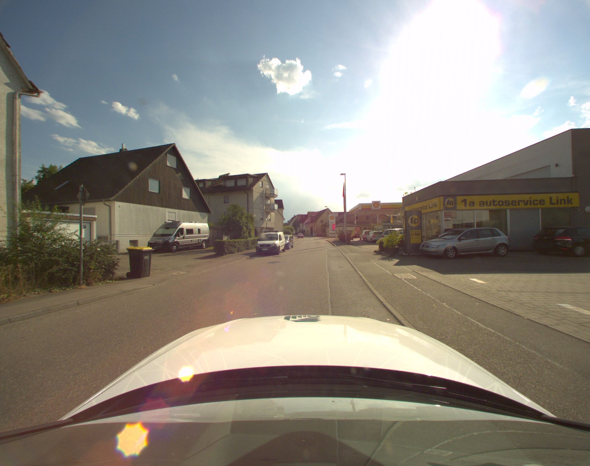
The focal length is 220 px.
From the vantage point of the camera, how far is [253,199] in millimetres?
35836

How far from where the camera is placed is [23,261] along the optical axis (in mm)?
6508

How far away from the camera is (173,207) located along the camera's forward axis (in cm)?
2166

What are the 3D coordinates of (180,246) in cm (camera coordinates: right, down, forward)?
(-981, 125, 1832)

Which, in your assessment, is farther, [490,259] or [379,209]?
[379,209]

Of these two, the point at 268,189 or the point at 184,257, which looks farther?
the point at 268,189

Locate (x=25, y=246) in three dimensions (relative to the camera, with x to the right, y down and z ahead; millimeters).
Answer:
(-7931, 437, 6409)

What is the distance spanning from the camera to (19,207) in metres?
7.46

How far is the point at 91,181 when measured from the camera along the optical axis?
62.9ft

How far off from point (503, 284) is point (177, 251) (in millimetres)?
19838

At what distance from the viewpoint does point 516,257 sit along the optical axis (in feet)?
35.4

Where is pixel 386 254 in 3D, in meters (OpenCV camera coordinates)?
(5.33, 1.36, 13.41)

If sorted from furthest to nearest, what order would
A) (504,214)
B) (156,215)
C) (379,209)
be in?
(379,209), (156,215), (504,214)

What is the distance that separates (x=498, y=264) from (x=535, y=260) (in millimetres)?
2358

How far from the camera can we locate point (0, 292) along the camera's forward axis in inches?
194

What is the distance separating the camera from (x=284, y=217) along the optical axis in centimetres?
5532

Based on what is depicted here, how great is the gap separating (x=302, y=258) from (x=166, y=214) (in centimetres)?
1485

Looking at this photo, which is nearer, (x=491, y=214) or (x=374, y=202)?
(x=491, y=214)

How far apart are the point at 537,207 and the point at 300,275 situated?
14.7 metres

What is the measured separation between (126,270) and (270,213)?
33327 mm

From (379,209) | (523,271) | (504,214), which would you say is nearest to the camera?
(523,271)

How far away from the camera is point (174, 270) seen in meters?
9.61

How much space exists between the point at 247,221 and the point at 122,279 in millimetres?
14607
